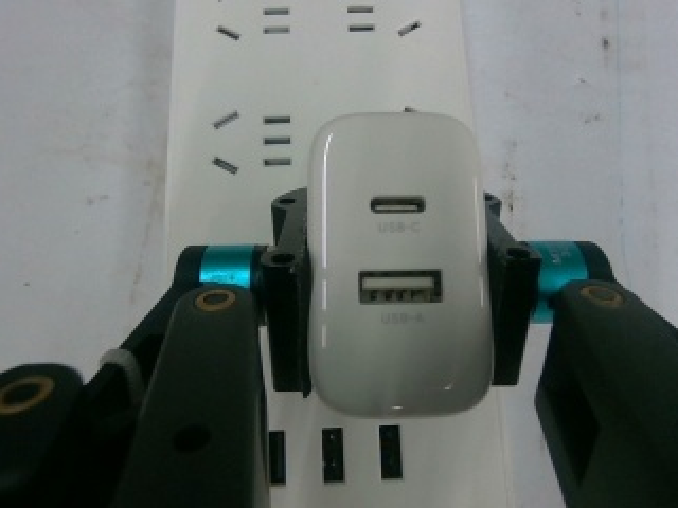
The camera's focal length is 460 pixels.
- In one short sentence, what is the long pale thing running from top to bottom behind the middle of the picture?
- It is a white power strip with outlet slots.
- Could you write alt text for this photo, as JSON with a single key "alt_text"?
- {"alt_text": "A black robotic gripper holds a white USB charger with USB-C and USB-A ports above a white power strip."}
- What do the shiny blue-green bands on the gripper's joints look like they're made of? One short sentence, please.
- They look like coloured metal, probably anodized.
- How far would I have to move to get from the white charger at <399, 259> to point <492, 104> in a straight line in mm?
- 103 millimetres
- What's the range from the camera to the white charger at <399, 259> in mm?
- 88 millimetres
